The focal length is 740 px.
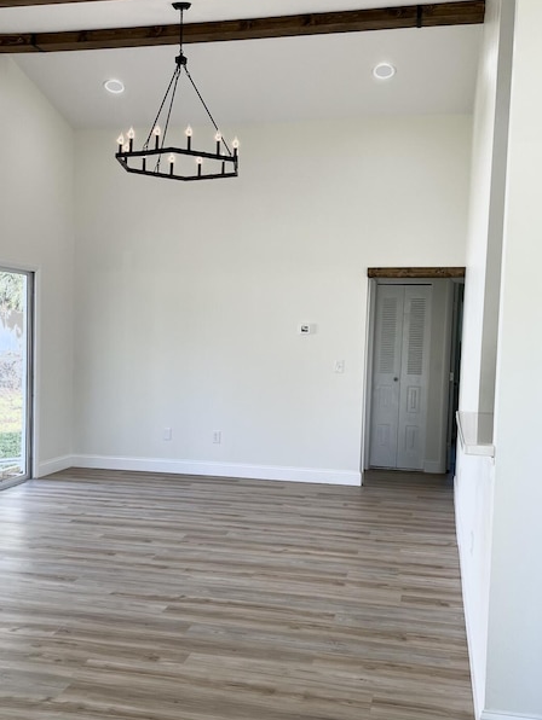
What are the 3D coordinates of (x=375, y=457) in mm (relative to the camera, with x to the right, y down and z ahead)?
(1264, 1182, 9012)

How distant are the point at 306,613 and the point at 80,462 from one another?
5.02 meters

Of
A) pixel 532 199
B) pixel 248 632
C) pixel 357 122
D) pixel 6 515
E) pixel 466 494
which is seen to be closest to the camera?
pixel 532 199

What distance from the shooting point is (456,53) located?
657cm

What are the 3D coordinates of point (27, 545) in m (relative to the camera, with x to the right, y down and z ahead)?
(-1.74, 1.32, 5.22)

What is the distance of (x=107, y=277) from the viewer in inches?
328

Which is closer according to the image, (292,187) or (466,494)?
(466,494)

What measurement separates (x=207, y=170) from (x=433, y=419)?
385 cm

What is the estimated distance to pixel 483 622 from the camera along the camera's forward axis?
2932 mm

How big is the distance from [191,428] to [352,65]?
13.1ft

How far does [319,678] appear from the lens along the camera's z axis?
326 cm

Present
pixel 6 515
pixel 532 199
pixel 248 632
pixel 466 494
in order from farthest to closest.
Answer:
pixel 6 515 → pixel 466 494 → pixel 248 632 → pixel 532 199

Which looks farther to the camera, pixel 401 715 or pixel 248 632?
pixel 248 632

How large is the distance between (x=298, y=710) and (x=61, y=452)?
231 inches

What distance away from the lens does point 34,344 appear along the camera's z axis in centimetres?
764

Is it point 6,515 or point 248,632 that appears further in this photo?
point 6,515

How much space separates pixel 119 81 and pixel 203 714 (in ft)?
20.5

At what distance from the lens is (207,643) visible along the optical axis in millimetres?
3589

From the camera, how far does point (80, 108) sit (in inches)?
312

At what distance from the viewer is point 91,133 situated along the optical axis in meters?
8.34

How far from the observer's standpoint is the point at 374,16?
5900 millimetres

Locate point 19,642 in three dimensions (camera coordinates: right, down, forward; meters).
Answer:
(-1.22, 1.37, 3.53)

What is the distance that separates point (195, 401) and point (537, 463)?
574cm
